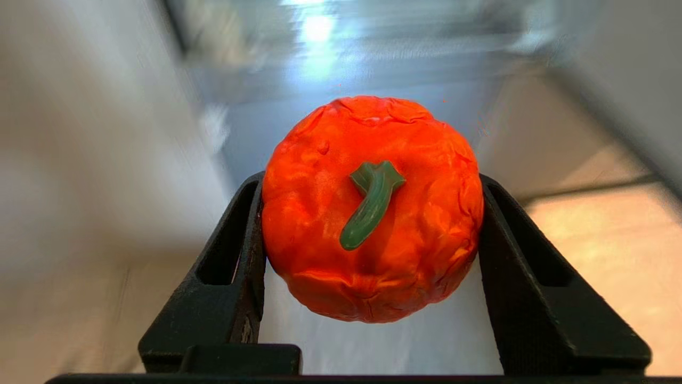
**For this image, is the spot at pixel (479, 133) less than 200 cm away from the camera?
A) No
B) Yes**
B) Yes

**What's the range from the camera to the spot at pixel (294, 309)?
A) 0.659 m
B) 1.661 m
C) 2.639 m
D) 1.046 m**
D) 1.046 m

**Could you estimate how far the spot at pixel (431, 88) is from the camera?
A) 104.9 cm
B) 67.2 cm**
B) 67.2 cm

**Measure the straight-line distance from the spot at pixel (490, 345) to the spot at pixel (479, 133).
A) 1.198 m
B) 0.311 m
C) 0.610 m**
C) 0.610 m

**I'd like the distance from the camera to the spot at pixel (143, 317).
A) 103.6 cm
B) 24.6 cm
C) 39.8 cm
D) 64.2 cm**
A) 103.6 cm

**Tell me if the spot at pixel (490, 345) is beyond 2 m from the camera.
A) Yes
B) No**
B) No

